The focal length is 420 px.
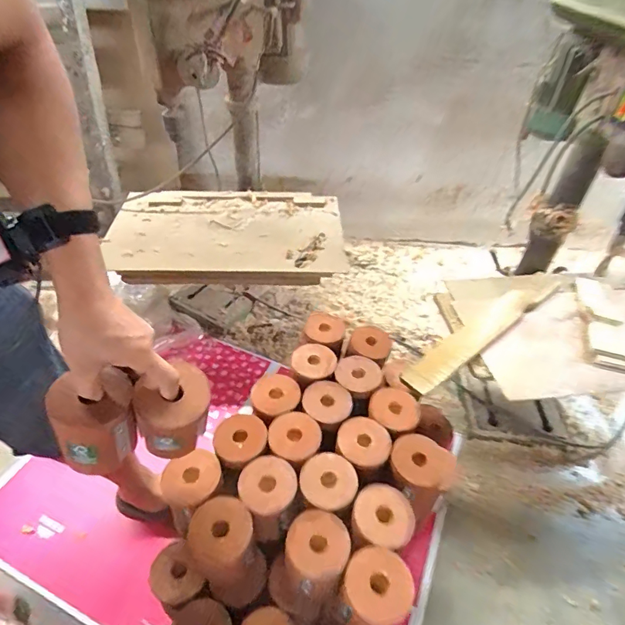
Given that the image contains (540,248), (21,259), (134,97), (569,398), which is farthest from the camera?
(134,97)

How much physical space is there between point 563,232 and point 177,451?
0.954 meters

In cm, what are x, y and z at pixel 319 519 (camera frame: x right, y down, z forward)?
(0.9, 26.3, 53.5)

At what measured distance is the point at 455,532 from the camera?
0.921 meters

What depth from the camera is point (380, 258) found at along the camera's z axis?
1.627m

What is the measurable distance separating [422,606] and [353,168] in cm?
131.2

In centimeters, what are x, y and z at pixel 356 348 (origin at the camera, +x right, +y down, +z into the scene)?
(8.1, 6.6, 76.6)

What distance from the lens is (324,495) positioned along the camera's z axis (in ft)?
1.861

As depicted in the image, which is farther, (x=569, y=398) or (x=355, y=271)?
(x=355, y=271)

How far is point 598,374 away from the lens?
2.627 ft

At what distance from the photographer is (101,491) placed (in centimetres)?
93.5

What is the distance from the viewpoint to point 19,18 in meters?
0.306

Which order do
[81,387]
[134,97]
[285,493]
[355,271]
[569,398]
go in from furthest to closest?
1. [355,271]
2. [134,97]
3. [569,398]
4. [285,493]
5. [81,387]

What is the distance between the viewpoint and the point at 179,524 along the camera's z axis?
598mm

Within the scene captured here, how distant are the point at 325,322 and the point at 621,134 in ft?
2.030

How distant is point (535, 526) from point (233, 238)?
0.961 metres

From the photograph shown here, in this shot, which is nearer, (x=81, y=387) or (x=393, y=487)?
(x=81, y=387)

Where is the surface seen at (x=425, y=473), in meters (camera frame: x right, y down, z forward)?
(0.162, 0.229, 0.600)

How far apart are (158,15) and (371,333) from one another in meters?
0.746

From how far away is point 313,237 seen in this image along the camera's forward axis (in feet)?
3.557

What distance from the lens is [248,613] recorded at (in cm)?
54.0

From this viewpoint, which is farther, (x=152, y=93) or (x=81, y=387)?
(x=152, y=93)

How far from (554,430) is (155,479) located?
94.5 cm
